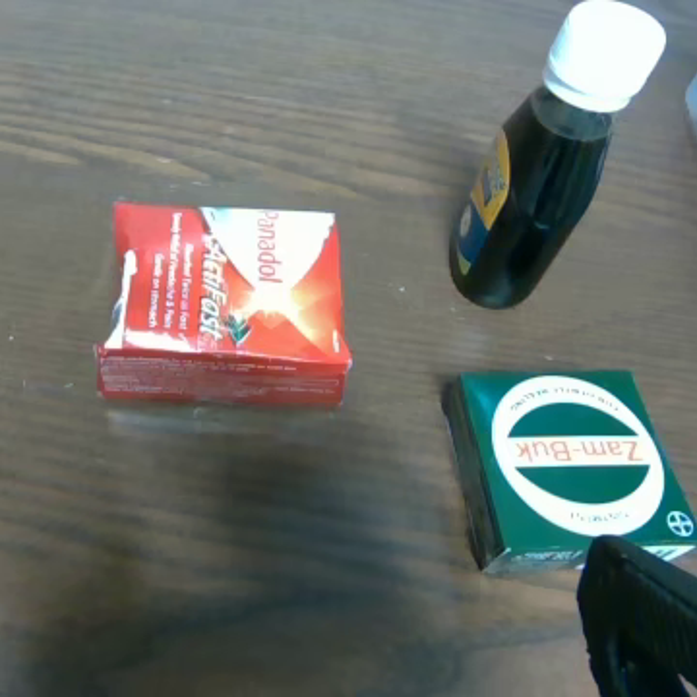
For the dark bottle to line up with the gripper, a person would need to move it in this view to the left.
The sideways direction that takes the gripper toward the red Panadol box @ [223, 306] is left.
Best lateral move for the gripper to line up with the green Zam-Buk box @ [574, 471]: right.
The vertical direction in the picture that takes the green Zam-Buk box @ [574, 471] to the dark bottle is up.
